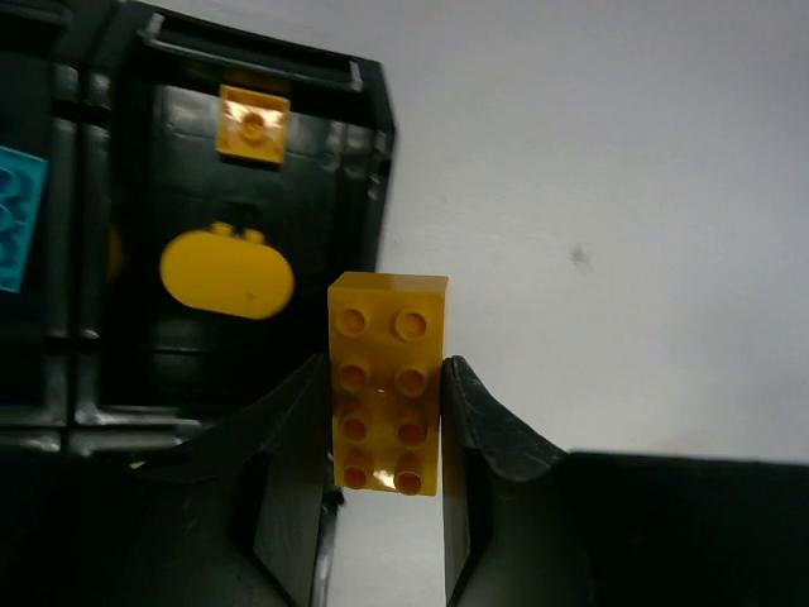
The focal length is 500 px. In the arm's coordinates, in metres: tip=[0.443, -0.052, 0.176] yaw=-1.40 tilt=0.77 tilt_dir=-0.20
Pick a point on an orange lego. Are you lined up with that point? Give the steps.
Orange lego: at (386, 316)
Where the gripper would land if it went straight down: (381, 367)
Error right in the image ≈ -0.004 m
Error up in the image ≈ 0.019 m
Image right, in the arm's axes = (cos(yaw), sin(yaw)) = (cos(-1.40), sin(-1.40)) = (0.170, -0.985)
Image up, in the arm's axes = (-sin(yaw), cos(yaw)) = (0.985, 0.170)
Move = error right · image right + error up · image up = -0.004 · (0.170, -0.985) + 0.019 · (0.985, 0.170) = (0.018, 0.007) m
Target = tip + move = (0.443, -0.052) + (0.018, 0.007) = (0.461, -0.045) m
Distance to move = √(0.018² + 0.007²) = 0.019 m
Lined up (within 0.02 m)? 0.019 < 0.02, so yes
